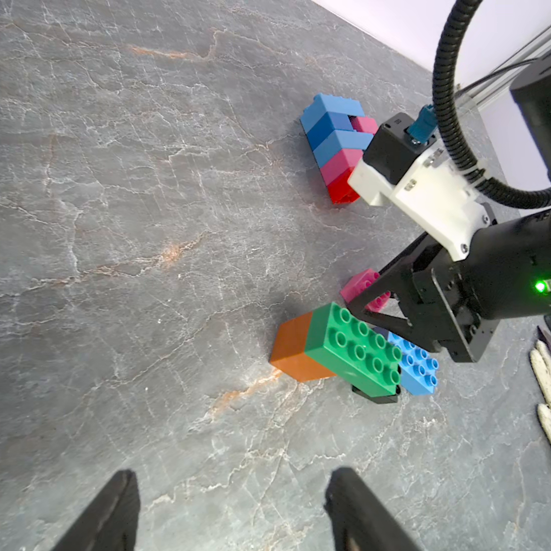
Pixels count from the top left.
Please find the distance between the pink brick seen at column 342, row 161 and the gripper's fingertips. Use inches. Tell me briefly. Approximately 12.2 in.
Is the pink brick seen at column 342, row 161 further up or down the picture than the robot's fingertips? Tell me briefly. In the picture, the pink brick seen at column 342, row 161 appears further up.
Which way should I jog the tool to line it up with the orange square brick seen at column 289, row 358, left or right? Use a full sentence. For the orange square brick seen at column 289, row 358, it's right.
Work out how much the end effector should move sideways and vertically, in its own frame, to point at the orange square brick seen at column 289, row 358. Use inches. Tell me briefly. It's 1.7 in right and 2.1 in down.
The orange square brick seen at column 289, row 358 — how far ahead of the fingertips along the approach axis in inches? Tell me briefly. Still 5.0 in.
